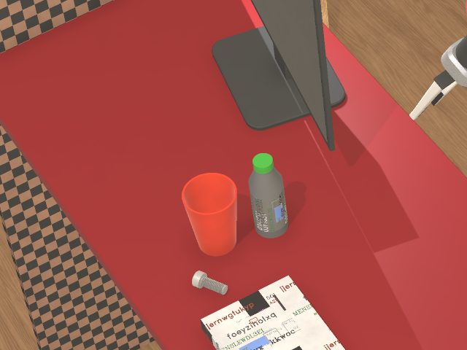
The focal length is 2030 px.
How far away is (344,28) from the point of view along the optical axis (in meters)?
4.721

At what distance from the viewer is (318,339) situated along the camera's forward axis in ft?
9.657

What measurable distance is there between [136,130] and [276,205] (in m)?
0.340

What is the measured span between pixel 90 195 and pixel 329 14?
1.667 metres

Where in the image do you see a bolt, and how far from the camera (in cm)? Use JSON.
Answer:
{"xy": [208, 283], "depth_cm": 303.9}

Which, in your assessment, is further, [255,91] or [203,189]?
[255,91]

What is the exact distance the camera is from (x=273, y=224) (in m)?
3.085

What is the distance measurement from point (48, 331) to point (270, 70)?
90.7cm

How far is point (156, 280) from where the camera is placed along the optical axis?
10.092 ft

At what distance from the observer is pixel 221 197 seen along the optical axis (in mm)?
3084

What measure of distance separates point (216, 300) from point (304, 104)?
40.6 centimetres

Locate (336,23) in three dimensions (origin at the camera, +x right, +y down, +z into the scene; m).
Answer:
(0.241, -0.353, 4.733)

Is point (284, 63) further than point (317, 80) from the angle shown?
Yes

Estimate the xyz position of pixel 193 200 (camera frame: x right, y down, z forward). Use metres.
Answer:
(-0.061, 0.039, 3.072)

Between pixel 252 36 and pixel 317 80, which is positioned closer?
pixel 317 80

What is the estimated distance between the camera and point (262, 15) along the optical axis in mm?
3281

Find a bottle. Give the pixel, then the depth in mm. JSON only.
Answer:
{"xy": [268, 197], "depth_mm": 3037}

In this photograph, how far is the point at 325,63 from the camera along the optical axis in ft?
9.710

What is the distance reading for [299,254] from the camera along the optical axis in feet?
10.109
